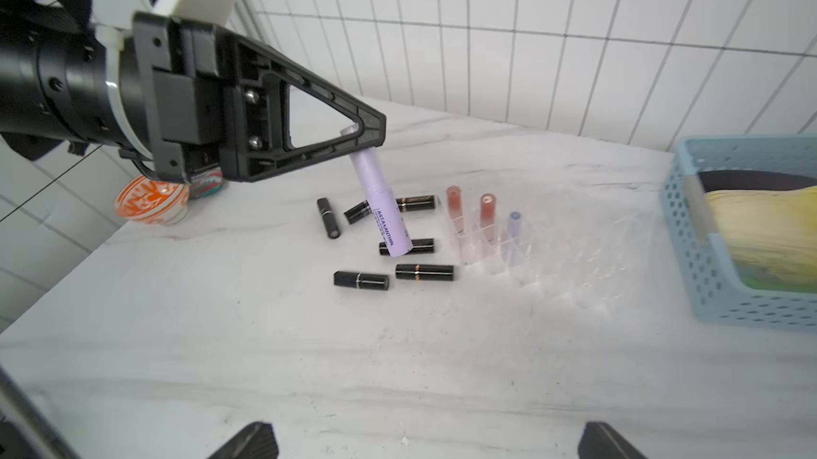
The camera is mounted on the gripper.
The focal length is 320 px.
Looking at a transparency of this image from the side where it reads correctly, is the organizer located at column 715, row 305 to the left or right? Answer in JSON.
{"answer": "right"}
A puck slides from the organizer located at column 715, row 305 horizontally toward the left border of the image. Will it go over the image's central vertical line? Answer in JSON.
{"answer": "yes"}
